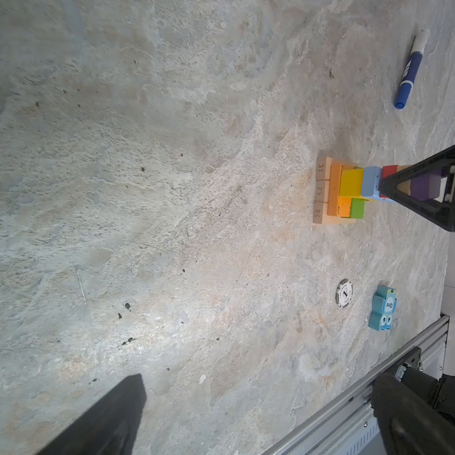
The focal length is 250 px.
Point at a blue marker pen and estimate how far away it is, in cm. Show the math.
Position in the image: (422, 36)
Edge pixels: (398, 109), (425, 29)
Apparent span = sqrt((425 - 398)**2 + (109 - 29)**2) = 84 px
Actual span ~ 13.0 cm
Distance = focal length * actual span / apparent span = 250 * 13.0 / 84 = 38.7 cm
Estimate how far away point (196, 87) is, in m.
0.21
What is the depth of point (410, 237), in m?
0.51
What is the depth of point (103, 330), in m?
0.19
